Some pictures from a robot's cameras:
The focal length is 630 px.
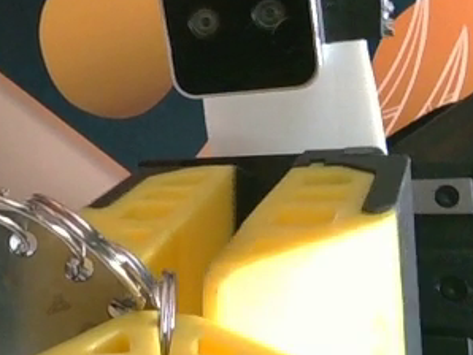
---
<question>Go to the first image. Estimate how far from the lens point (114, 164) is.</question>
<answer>73.2 cm</answer>
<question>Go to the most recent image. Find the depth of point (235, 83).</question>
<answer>17.9 cm</answer>
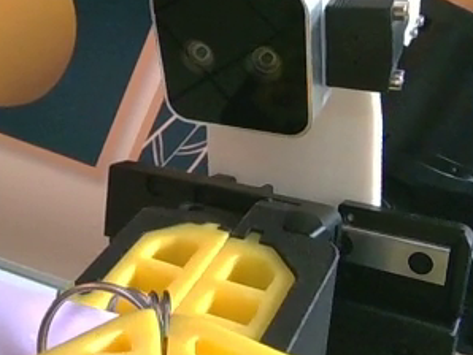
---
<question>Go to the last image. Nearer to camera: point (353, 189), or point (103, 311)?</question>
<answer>point (103, 311)</answer>
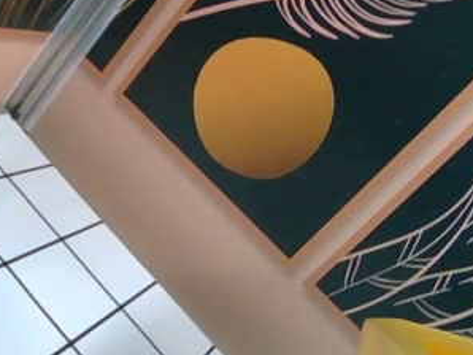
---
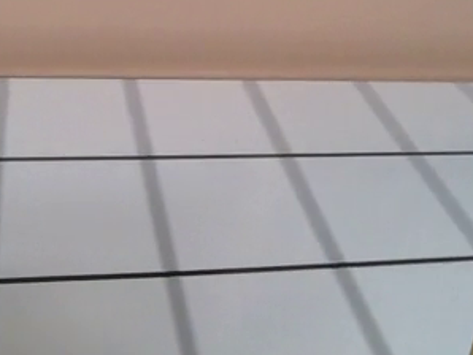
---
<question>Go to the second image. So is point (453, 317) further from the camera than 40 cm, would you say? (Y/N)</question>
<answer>N</answer>
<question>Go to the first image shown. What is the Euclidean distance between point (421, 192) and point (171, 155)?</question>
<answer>56.1 cm</answer>
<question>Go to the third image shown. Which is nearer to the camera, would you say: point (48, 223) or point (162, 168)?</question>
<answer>point (48, 223)</answer>
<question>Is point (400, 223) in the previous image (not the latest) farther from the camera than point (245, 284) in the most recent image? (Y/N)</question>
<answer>Y</answer>
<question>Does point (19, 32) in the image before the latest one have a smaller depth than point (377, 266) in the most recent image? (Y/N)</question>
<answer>N</answer>
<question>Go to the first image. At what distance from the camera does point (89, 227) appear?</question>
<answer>9.4 cm</answer>
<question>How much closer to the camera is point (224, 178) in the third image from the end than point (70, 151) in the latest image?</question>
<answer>22.3 cm</answer>
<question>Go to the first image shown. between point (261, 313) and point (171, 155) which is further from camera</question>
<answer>point (171, 155)</answer>
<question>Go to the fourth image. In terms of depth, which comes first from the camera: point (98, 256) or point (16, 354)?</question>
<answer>point (16, 354)</answer>
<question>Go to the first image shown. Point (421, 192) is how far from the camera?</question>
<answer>17.5 cm</answer>
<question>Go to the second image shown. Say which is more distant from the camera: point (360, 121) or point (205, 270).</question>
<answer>point (360, 121)</answer>
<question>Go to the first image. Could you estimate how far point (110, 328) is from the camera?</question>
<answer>8.5 cm</answer>
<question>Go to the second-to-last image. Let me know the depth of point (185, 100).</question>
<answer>81.8 cm</answer>
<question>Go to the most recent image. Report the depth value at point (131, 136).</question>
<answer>43.9 cm</answer>
